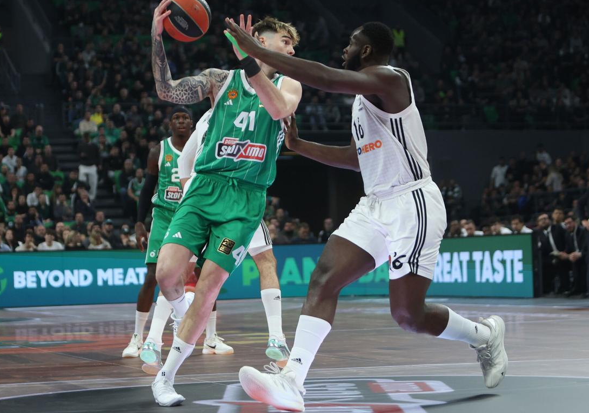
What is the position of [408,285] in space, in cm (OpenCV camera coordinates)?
(69, 47, 544)

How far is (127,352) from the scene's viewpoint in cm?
858

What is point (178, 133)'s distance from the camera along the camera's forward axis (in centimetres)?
887

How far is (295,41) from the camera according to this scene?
6.40 m

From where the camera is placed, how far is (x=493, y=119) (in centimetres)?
2911

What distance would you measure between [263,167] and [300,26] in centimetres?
2540

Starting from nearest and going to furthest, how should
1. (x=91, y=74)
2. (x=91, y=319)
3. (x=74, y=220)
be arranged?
(x=91, y=319), (x=74, y=220), (x=91, y=74)

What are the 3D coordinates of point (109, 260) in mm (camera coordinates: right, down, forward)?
(-3794, 1106, 18549)

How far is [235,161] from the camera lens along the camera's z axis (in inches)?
237

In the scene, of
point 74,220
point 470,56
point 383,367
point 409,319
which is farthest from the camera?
point 470,56

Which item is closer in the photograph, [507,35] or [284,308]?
[284,308]

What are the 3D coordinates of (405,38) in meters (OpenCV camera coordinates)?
(4.08, -6.20, 33.45)

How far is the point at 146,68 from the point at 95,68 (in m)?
1.66

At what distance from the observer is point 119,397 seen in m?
5.92

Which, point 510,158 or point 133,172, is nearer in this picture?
point 133,172

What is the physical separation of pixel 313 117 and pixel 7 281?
11118 mm

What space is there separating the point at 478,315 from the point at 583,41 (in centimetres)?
2092

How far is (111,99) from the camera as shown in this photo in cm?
2490

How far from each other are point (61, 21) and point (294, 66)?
2505 centimetres

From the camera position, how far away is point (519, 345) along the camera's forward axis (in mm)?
8898

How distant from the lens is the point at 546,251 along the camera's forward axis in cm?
1686

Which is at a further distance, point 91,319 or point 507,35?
point 507,35

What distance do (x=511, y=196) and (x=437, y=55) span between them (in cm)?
1068
